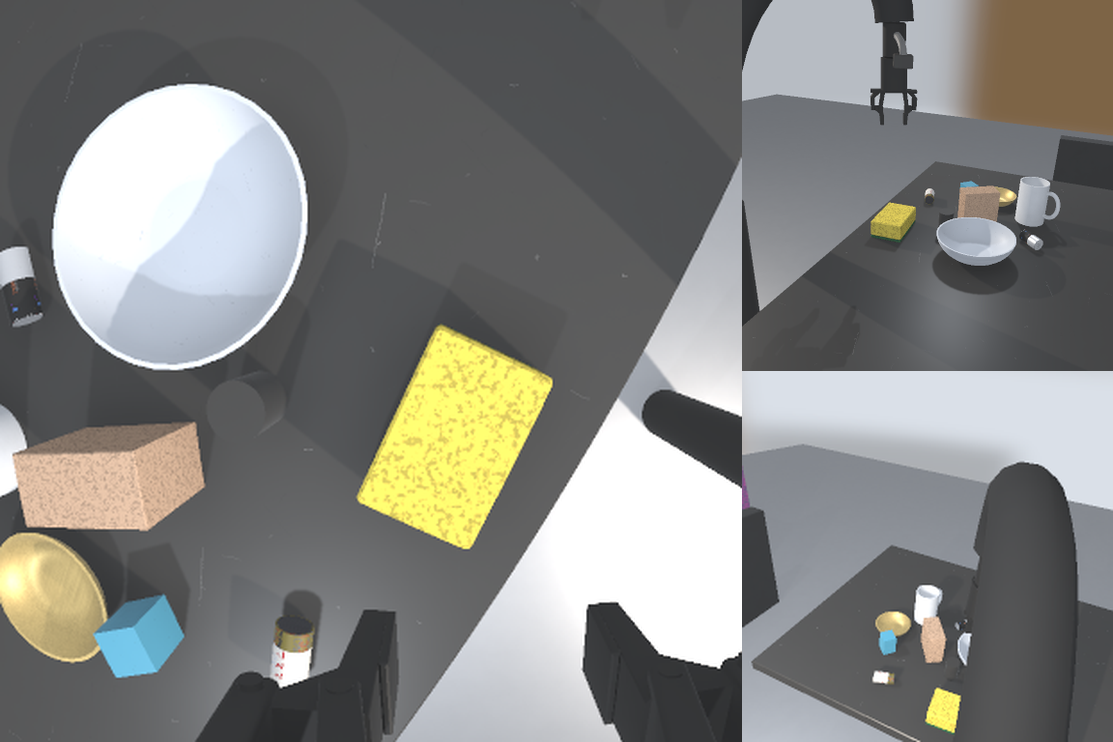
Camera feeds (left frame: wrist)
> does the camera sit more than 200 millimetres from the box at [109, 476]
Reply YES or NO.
YES
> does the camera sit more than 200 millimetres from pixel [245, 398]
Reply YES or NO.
YES
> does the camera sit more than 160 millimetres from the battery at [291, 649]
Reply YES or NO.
YES
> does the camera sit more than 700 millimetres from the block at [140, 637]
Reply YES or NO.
NO
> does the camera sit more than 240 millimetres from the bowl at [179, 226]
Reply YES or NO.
YES
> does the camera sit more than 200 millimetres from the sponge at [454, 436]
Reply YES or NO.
YES
